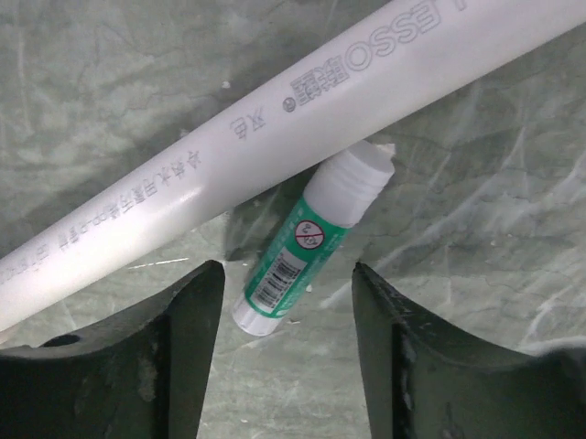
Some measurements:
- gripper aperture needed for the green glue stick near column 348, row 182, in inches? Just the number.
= 0.7
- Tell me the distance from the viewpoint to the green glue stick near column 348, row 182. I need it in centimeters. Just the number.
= 11.4
